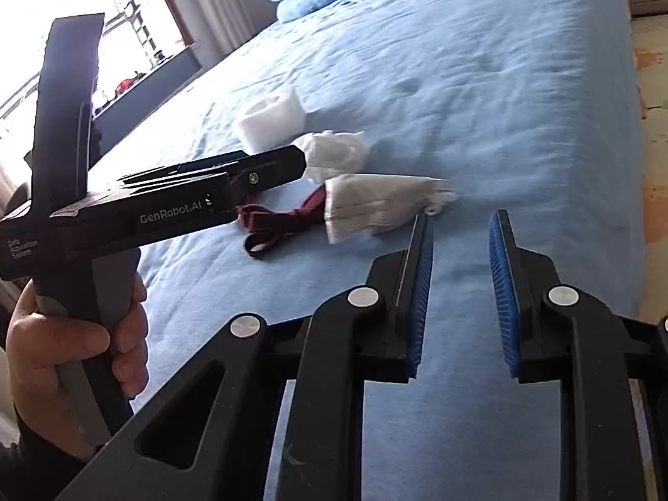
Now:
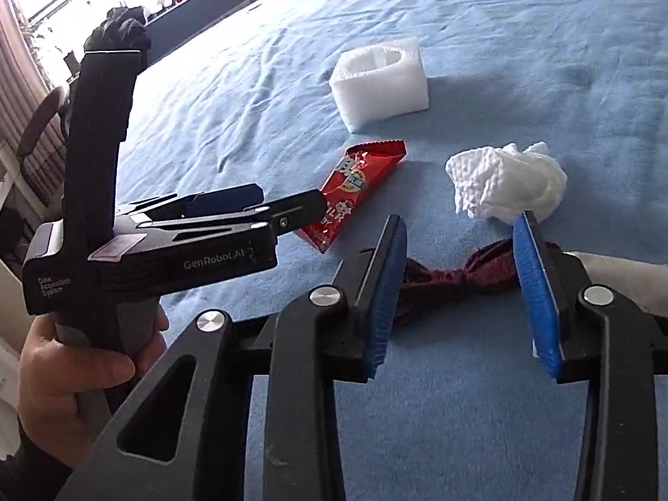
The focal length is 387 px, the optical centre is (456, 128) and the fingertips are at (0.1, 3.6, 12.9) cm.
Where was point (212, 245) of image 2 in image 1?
[167, 197]
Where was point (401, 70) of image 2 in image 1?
[279, 105]
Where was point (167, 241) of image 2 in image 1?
[125, 195]
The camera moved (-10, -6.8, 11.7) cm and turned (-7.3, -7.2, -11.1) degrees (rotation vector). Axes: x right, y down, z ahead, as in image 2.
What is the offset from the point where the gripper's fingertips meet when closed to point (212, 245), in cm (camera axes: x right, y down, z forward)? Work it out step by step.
Match in image 1: (167, 197)
Lens distortion: too large to triangulate
Estimated depth: about 12.6 cm
Right of the camera: about -9.7 cm
Down from the camera: about 4.6 cm
From the fingertips = (right, down, depth) - fingertips = (-9.7, 4.6, 12.6) - (0.1, 3.6, 12.9) = (-9.8, 1.0, -0.3) cm
Would the fingertips close on that exact spot? no
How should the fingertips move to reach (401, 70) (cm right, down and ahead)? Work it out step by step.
Match in image 1: (279, 105)
Lens distortion: too large to triangulate
Estimated depth: about 33.6 cm
Right of the camera = (x - centre x) * depth / focal length = (401 - 456) * 33.6 / 387 = -4.8 cm
Down from the camera = (y - centre y) * depth / focal length = (70 - 128) * 33.6 / 387 = -5.0 cm
From the fingertips = (right, down, depth) - fingertips = (-4.8, -5.0, 33.6) - (0.1, 3.6, 12.9) = (-4.9, -8.6, 20.7) cm
Would the fingertips close on that exact spot? no
